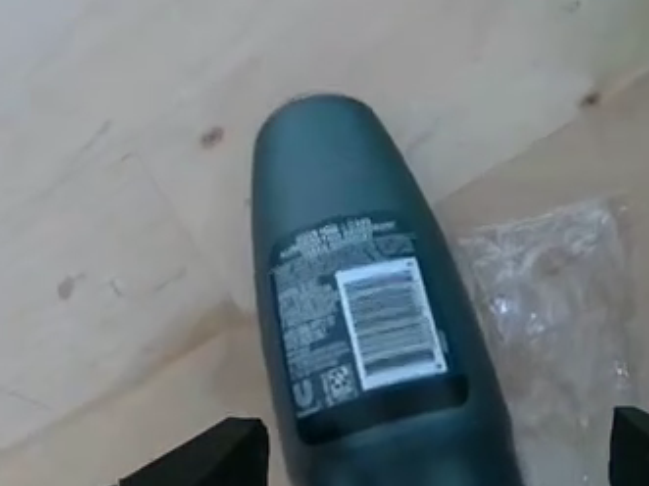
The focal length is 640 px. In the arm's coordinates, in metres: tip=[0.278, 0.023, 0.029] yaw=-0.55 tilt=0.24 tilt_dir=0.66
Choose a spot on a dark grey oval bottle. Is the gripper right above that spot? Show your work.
Dark grey oval bottle: at (369, 359)
Going straight down, the gripper lands at: (436, 428)
Error right in the image ~ -0.011 m
Error up in the image ~ 0.012 m
Image right, in the arm's axes = (cos(yaw), sin(yaw)) = (cos(-0.55), sin(-0.55)) = (0.853, -0.523)
Image up, in the arm's axes = (-sin(yaw), cos(yaw)) = (0.523, 0.853)
Move = error right * image right + error up * image up = -0.011 * (0.853, -0.523) + 0.012 * (0.523, 0.853) = (-0.003, 0.016) m
Target = tip + move = (0.278, 0.023) + (-0.003, 0.016) = (0.275, 0.039) m
Length of the move = sqrt((-0.003)**2 + 0.016**2) = 0.016 m
Lined up (within 0.02 m)? 0.016 < 0.02, so yes
